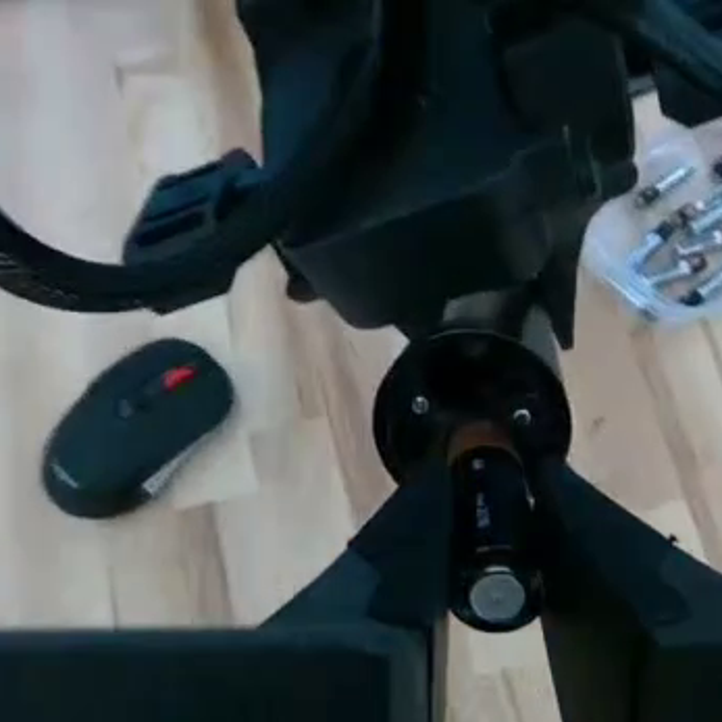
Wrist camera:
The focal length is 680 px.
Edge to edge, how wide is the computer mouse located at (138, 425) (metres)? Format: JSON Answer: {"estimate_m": 0.062}
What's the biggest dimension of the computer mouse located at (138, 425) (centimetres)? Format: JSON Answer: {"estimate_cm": 10.9}
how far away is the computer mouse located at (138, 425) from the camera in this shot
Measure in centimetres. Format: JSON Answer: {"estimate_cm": 34.7}
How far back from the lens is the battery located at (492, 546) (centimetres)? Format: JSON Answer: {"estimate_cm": 8.7}
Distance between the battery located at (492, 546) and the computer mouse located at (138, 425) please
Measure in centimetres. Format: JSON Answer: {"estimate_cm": 30.5}
